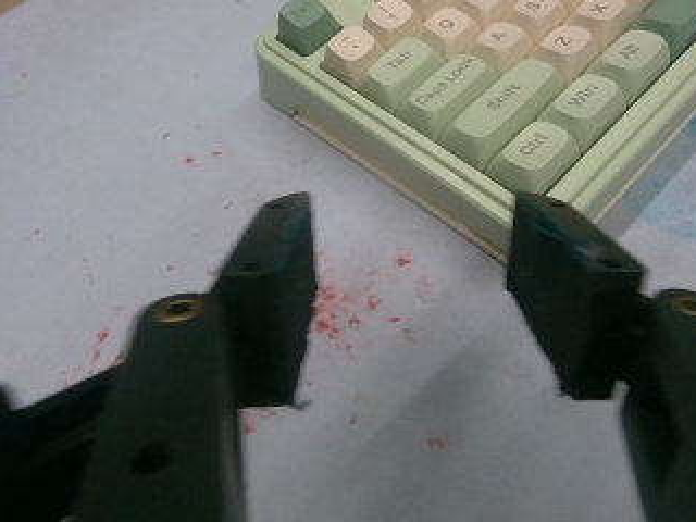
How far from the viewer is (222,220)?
0.613 ft

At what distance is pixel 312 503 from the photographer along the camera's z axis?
127 mm

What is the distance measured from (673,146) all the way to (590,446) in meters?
0.104

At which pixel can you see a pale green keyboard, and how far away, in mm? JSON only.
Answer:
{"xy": [533, 103], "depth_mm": 138}

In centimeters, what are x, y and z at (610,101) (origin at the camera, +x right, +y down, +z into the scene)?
(7.6, -4.7, 13.1)

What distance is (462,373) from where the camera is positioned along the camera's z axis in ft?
0.438

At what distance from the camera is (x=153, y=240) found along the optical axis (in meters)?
0.191

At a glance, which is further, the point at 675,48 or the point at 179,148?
the point at 179,148

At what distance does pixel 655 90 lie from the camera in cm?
13.6

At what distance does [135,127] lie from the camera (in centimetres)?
23.1

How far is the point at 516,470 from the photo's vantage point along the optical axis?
0.117 meters

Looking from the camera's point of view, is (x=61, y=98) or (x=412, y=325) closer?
(x=412, y=325)

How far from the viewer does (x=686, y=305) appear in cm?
7.2

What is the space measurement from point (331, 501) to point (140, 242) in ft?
0.408

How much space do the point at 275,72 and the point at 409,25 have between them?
0.055 metres

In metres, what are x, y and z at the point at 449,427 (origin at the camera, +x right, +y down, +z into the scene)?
(0.028, 0.046, 0.127)

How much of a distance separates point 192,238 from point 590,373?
151 mm

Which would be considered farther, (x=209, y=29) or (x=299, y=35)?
(x=209, y=29)
